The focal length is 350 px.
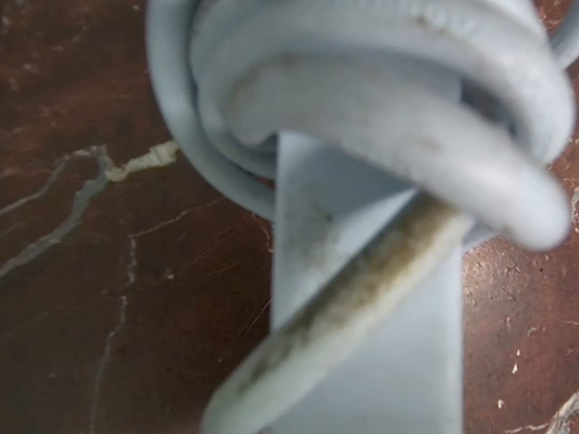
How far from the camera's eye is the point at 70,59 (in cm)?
11.1

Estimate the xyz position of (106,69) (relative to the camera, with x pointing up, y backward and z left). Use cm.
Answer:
(4.0, -11.2, 5.0)

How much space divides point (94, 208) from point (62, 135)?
2.0 cm

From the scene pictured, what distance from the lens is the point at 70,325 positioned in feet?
0.386

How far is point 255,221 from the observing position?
0.120 metres

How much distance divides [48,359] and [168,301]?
34 mm

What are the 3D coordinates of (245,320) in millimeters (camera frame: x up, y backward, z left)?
(-32, -123, 13)

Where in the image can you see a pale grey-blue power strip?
(364,383)

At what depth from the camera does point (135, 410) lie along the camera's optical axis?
0.122 meters

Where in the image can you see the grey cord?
[377, 72]

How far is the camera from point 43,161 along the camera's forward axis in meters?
0.113

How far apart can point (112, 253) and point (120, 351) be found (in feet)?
0.092

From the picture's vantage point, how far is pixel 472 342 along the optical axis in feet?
0.440

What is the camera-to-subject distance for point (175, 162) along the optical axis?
4.57 inches

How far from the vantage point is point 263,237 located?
0.121 metres
